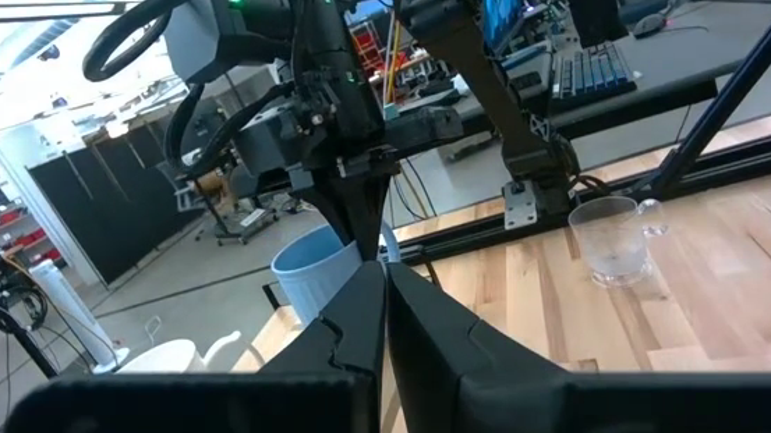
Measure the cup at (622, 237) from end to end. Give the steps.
Real size ≈ 11.1 cm
Opposite edges: (609, 197), (637, 280)
Apparent size = √((637 - 609)² + (280 - 197)²) = 88 px
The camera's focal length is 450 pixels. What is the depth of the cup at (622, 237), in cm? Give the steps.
Depth = focal length × real size / apparent size = 450 × 11.1 / 88 = 56.8 cm
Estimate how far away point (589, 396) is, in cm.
3.5
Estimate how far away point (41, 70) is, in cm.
440.4
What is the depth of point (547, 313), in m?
0.53
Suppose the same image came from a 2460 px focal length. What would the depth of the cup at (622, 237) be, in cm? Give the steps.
Depth = focal length × real size / apparent size = 2460 × 11.1 / 88 = 310.3 cm
